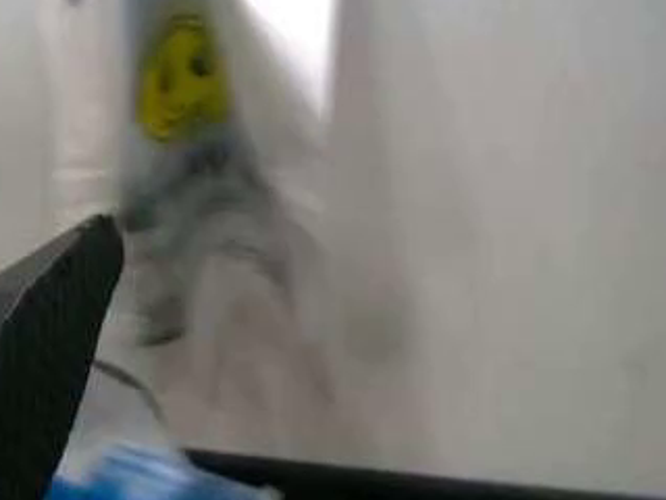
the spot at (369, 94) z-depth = 0.497 meters
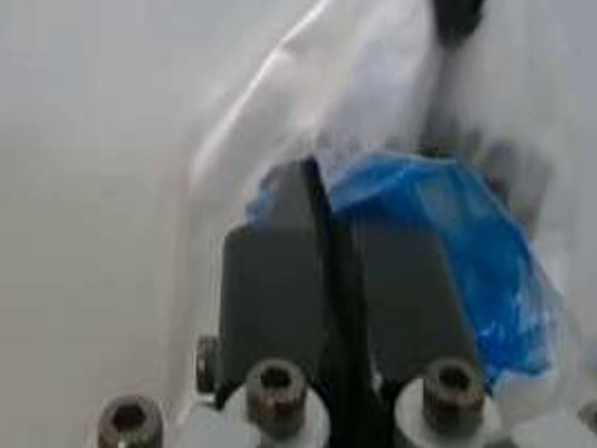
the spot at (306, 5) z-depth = 0.380 meters
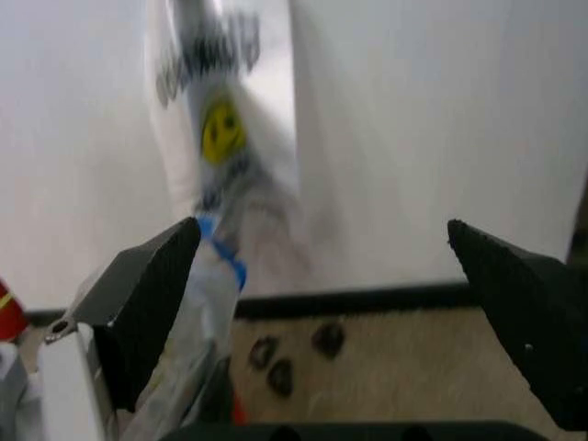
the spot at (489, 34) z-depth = 0.359 meters
